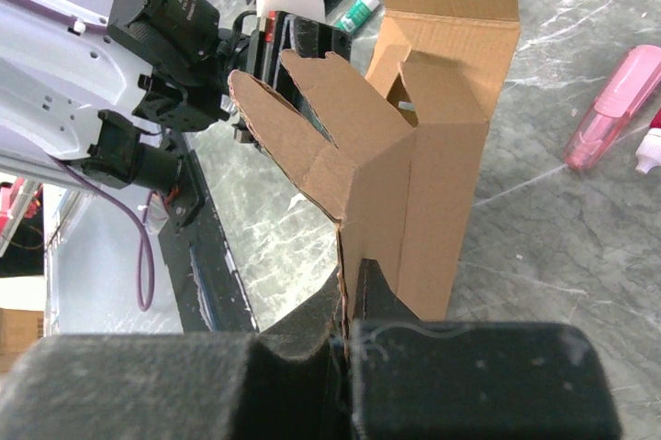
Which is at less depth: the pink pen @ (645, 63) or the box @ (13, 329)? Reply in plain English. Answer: Of the pink pen @ (645, 63) and the box @ (13, 329), the camera is closer to the pink pen.
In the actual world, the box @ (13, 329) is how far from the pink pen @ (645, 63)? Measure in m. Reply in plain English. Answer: As the crow flies, the box @ (13, 329) to the pink pen @ (645, 63) is 3.06m.
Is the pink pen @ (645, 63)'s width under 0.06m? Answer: Yep
